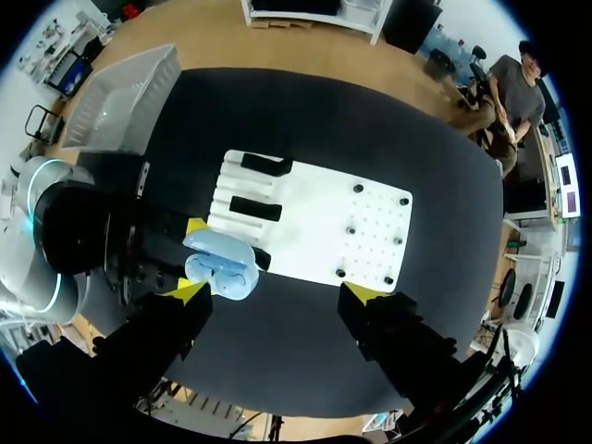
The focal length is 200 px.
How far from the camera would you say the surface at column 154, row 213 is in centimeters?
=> 13.1 centimetres.
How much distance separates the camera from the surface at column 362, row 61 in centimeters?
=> 107.2 centimetres.
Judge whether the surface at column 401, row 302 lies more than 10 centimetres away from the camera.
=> Nope.
